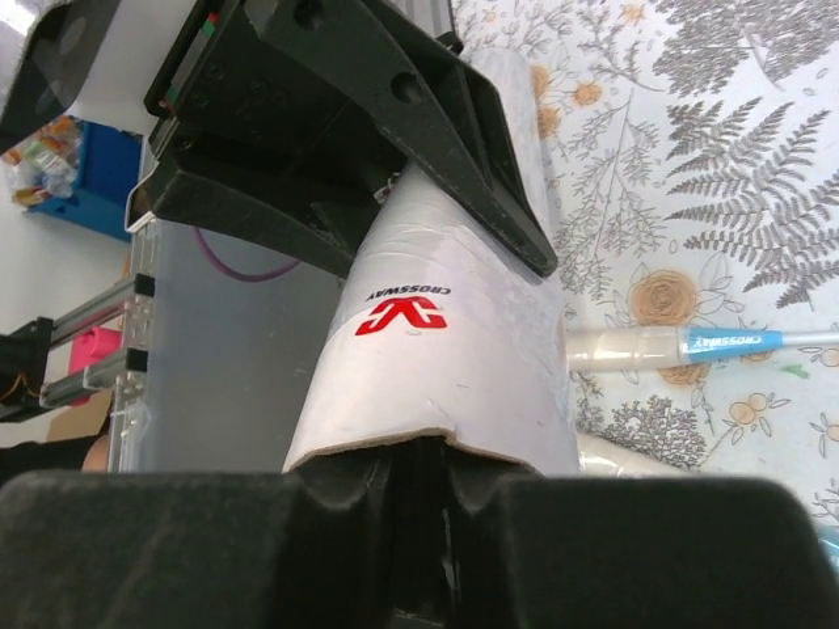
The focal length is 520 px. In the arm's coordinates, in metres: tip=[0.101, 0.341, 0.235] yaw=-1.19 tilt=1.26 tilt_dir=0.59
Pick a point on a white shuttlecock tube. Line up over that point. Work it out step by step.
White shuttlecock tube: at (443, 346)
Spot straight below the gripper: (415, 386)
Gap right in the image ≈ 0.034 m
Gap up in the image ≈ -0.002 m
Image right, in the arm's axes = (cos(yaw), sin(yaw)) = (cos(-1.19), sin(-1.19)) = (0.372, -0.928)
Image up, in the arm's axes = (-sin(yaw), cos(yaw)) = (0.928, 0.372)
Move = gap right × image right + gap up × image up = 0.034 × (0.372, -0.928) + (-0.002) × (0.928, 0.372) = (0.011, -0.032) m
Target = tip + move = (0.101, 0.341) + (0.011, -0.032) = (0.112, 0.309) m
Distance to move = √(0.011² + (-0.032)²) = 0.034 m
Lined up to begin with (within 0.02 m)? 0.034 ≥ 0.02, so no
